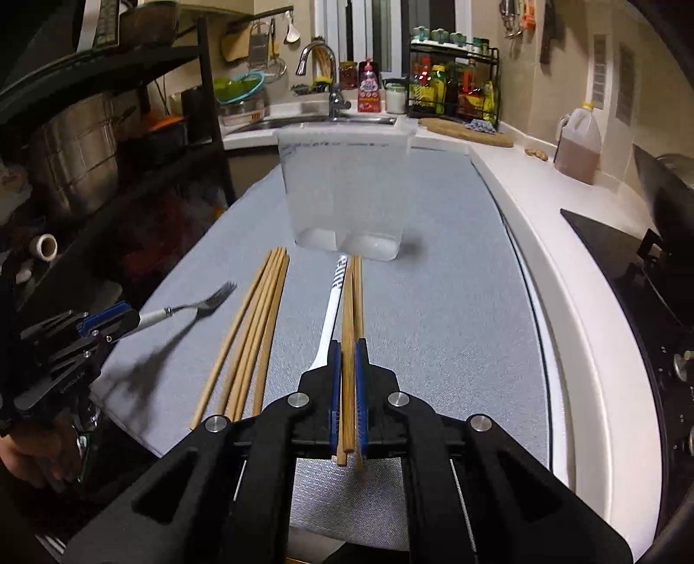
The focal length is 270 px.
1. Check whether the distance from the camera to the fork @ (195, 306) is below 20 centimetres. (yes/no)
No
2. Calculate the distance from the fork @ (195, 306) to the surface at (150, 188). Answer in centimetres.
55.2 centimetres
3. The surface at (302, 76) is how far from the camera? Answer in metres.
1.017 metres
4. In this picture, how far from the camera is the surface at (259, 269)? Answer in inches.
12.3 inches
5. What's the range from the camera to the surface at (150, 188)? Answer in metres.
0.557 metres
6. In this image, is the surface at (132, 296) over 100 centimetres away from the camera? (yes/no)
No
